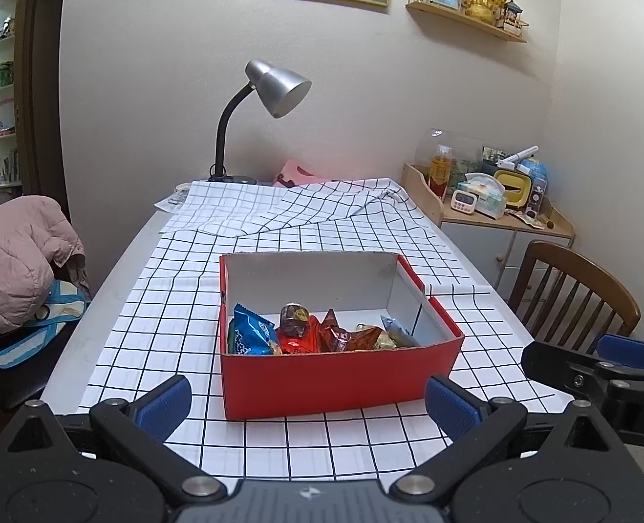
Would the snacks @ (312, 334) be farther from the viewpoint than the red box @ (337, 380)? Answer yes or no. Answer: yes
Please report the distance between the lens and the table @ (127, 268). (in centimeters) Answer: approximately 64.1cm
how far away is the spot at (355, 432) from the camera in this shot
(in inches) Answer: approximately 15.3in
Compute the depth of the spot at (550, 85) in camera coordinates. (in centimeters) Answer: approximately 115.7cm
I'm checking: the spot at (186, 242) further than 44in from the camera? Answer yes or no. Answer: no
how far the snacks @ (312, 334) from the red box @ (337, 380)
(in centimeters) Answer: approximately 8.3cm
